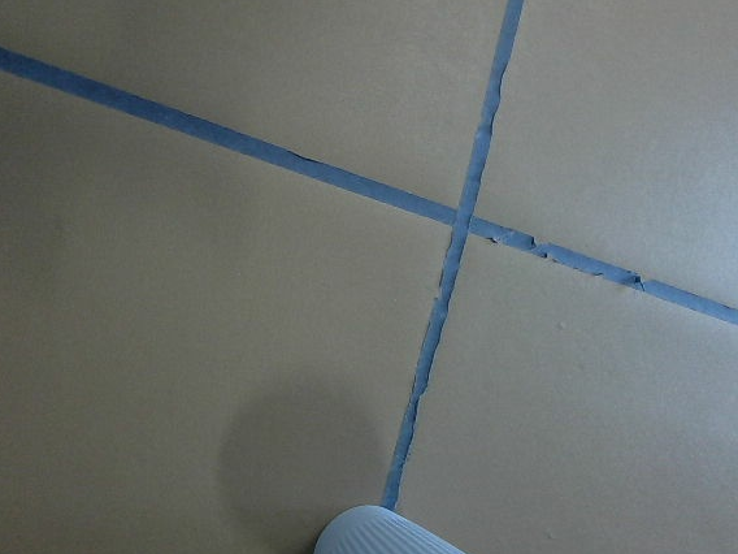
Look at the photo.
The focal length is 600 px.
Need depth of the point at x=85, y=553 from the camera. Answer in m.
Its depth is about 0.283 metres.

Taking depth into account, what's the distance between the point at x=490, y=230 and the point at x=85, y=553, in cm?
My estimate is 26.9 centimetres.

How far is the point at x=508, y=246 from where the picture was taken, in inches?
It's about 14.0 inches away.

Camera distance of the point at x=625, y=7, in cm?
Maybe 38.6 centimetres.

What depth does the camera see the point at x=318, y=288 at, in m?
Roughly 0.322 metres from the viewpoint.

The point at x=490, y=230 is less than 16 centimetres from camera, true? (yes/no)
no

